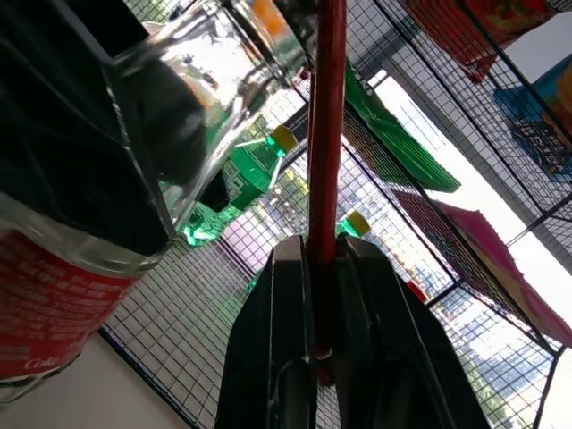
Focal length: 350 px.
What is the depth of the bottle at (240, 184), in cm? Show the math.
True size: about 15.1 cm
Edge pixels: (199, 246), (281, 125)
Size in pixels = sqrt((281 - 199)^2 + (246 - 125)^2) = 146 px
Distance = focal length * true size / size in pixels = 350 * 15.1 / 146 = 36.2 cm
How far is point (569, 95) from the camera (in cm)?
34.2
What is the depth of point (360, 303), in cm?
6.8
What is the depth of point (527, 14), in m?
0.33
